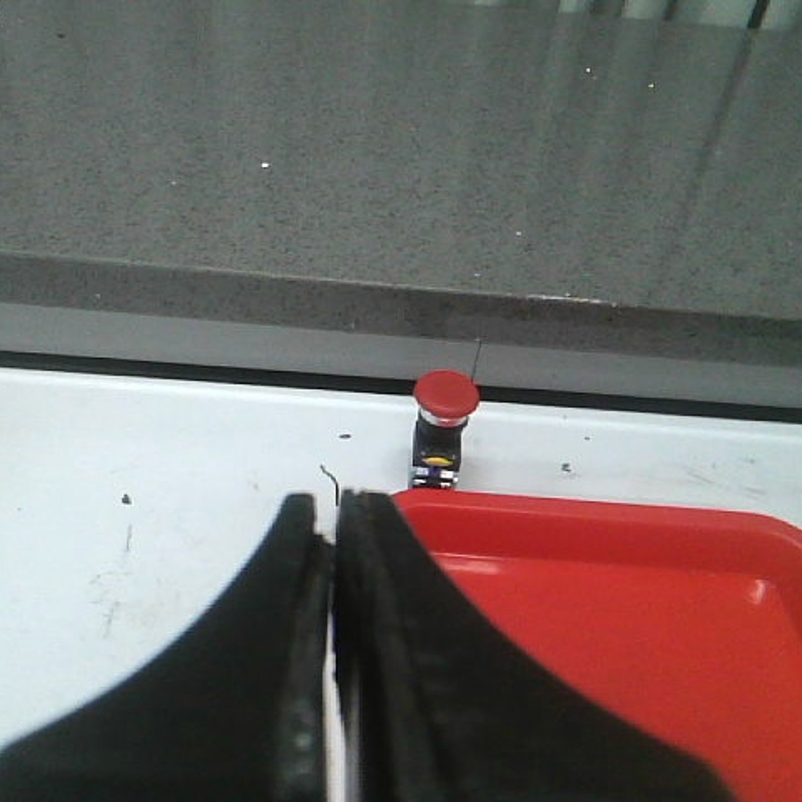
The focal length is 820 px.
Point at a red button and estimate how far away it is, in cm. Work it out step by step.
Position in the image: (446, 393)
Opposite edges: (415, 395), (478, 395)
Size in pixels = 478 - 415 = 63 px
Real size ≈ 3.7 cm
Depth = focal length * real size / size in pixels = 820 * 3.7 / 63 = 48.2 cm
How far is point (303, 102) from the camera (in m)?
0.748
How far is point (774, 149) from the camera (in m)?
0.742
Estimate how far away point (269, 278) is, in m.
0.525
